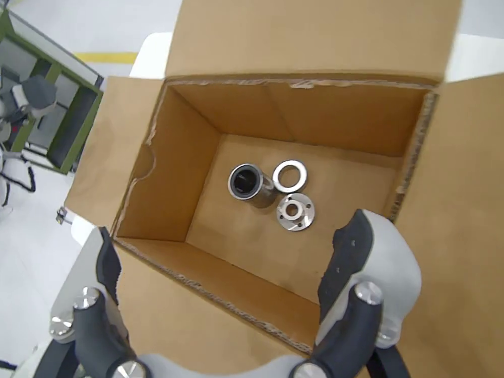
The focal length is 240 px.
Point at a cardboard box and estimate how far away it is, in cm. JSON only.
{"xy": [317, 63], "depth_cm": 21.0}
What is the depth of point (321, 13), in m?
0.206
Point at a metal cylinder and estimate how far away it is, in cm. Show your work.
Position in the image: (250, 185)
Edge pixels: (230, 175), (276, 195)
Apparent size = √((276 - 230)² + (195 - 175)²) = 50 px
True size ≈ 7.7 cm
Distance = focal length · true size / apparent size = 240 · 7.7 / 50 = 37.0 cm
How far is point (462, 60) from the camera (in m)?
0.274
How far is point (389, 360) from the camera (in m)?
0.071
